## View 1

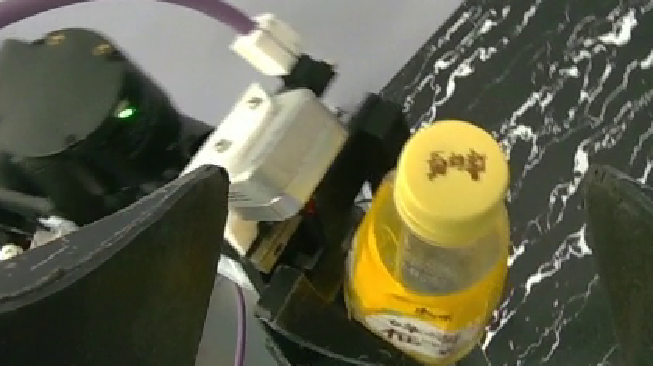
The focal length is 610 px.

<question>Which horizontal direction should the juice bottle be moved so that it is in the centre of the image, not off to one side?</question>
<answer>left</answer>
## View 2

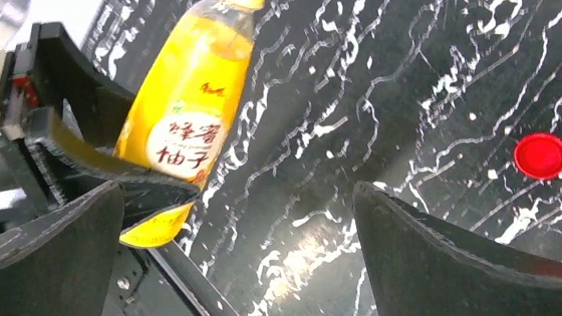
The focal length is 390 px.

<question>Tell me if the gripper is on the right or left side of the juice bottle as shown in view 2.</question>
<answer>right</answer>
